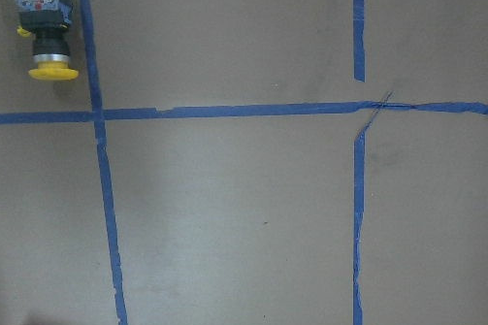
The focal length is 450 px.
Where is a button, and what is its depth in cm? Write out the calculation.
Pixel: (48, 33)
Opposite edges: (17, 32), (69, 28)
Apparent size = sqrt((69 - 17)**2 + (32 - 28)**2) = 52 px
Actual size ~ 4.3 cm
Depth = focal length * actual size / apparent size = 450 * 4.3 / 52 = 37.2 cm
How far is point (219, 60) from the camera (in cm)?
40.9
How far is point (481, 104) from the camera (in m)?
0.421
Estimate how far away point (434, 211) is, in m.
0.442
